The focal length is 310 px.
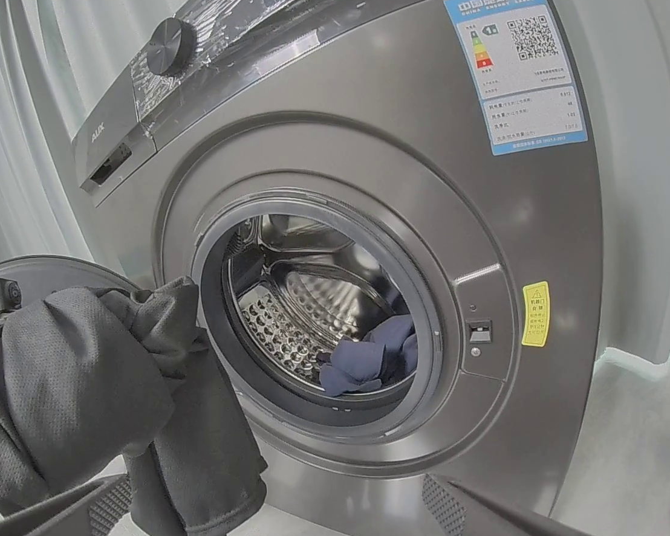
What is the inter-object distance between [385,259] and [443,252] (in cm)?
4.7

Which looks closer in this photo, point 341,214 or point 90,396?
point 90,396

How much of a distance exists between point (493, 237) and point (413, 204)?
0.213ft

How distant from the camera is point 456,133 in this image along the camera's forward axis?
212 mm

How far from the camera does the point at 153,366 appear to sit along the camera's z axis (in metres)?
0.170

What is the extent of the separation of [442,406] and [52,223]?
1.881 meters

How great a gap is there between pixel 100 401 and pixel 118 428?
21 millimetres

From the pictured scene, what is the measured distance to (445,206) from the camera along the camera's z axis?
0.796 feet

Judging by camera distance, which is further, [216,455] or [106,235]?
[106,235]

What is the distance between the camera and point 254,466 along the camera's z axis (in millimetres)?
237

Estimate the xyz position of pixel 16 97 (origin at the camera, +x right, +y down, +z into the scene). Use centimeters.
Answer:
(-150.7, -96.1, 99.7)

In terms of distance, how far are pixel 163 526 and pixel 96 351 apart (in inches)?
7.04

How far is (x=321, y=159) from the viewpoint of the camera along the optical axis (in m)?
0.268

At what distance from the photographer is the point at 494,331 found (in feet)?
0.845

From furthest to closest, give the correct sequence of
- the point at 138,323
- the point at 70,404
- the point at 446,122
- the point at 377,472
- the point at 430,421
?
the point at 377,472 > the point at 430,421 > the point at 446,122 > the point at 138,323 > the point at 70,404

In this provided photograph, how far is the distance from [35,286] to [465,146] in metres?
0.487

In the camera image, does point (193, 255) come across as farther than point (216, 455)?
Yes

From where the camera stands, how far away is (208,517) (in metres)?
0.192

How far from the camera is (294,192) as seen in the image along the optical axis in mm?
282

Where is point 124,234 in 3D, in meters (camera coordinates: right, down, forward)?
(-0.308, -0.060, 0.404)

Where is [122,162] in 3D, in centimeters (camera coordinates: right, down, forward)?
(-26.9, -15.0, 34.9)

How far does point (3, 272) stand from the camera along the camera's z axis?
269 millimetres

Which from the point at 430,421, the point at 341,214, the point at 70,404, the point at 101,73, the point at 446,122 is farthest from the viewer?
the point at 101,73
